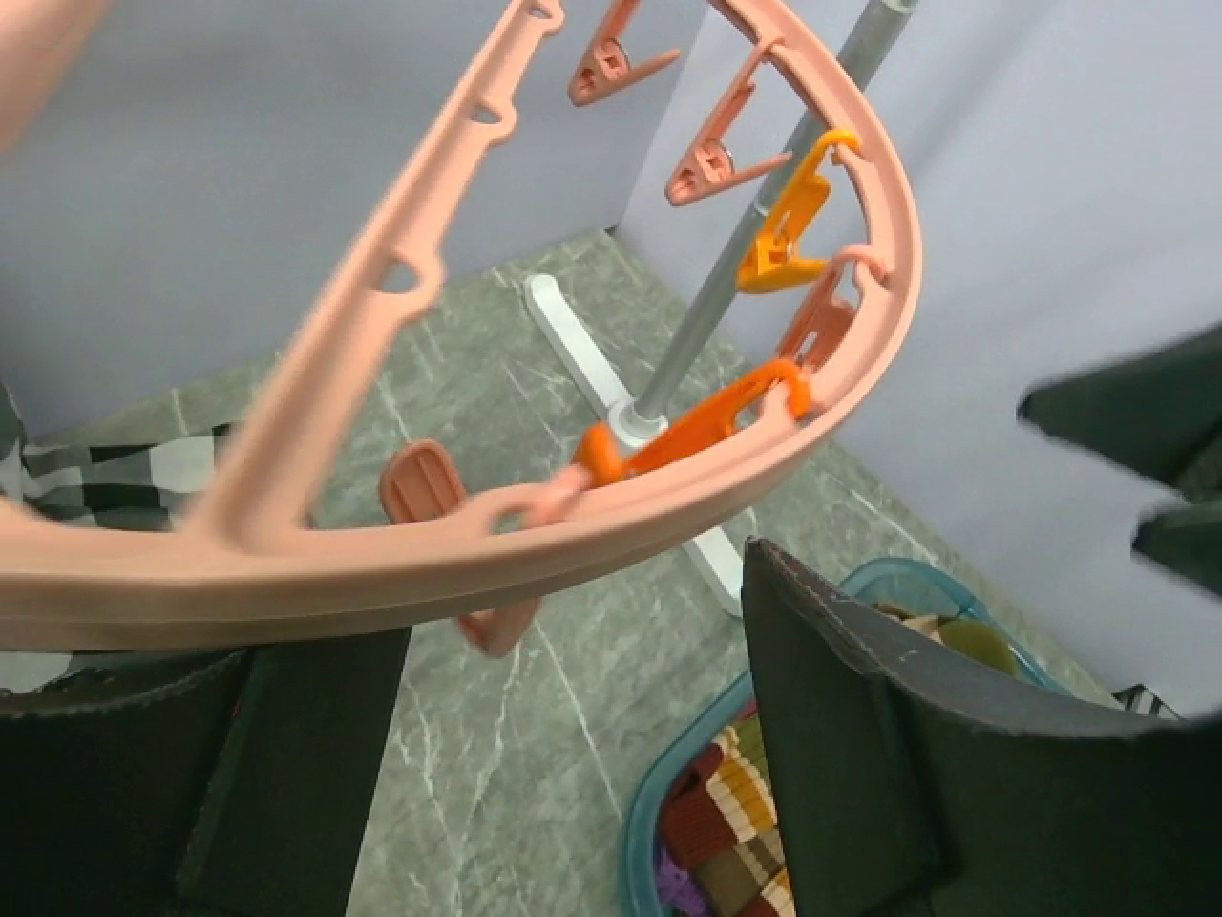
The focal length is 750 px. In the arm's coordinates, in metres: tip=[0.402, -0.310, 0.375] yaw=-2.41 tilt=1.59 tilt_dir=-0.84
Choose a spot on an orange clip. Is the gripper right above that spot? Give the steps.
Orange clip: pixel (604, 71)
Where the gripper would land: (388, 892)
Error right in the image ~ 0.004 m
Error up in the image ~ 0.254 m
Image right, in the arm's axes = (cos(yaw), sin(yaw)) = (cos(-2.41), sin(-2.41)) = (-0.744, -0.668)
Image up, in the arm's axes = (-sin(yaw), cos(yaw)) = (0.668, -0.744)
Move = error right * image right + error up * image up = 0.004 * (-0.744, -0.668) + 0.254 * (0.668, -0.744) = (0.167, -0.192) m
New position = tip + move = (0.402, -0.310) + (0.167, -0.192) = (0.569, -0.502) m
Distance to move = sqrt(0.167**2 + (-0.192)**2) = 0.254 m
Lined up (within 0.02 m)? 0.254 >= 0.02, so no
